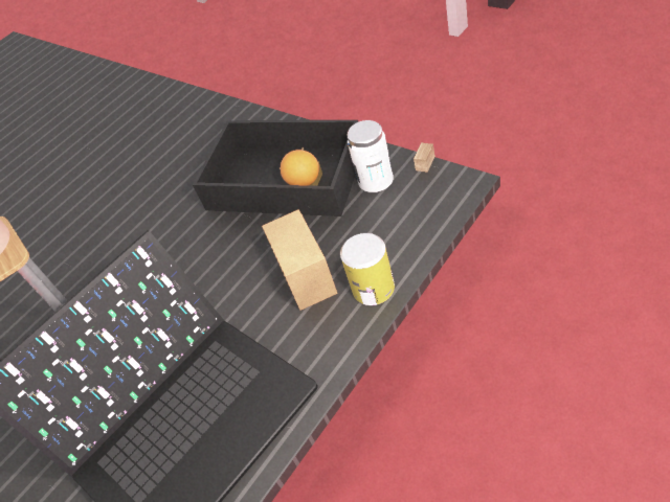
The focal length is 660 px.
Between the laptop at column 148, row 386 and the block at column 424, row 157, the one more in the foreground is the laptop.
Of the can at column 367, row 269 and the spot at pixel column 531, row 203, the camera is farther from the spot at pixel column 531, row 203.
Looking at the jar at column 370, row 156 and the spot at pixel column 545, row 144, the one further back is the spot at pixel column 545, row 144.
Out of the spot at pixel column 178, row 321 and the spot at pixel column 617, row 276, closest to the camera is the spot at pixel column 178, row 321.
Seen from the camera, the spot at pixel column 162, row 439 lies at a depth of 102.3cm.
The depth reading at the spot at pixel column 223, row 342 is 112.2cm.
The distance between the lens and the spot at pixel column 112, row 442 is 104.0cm.
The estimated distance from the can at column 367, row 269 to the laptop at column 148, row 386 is 41.1cm.
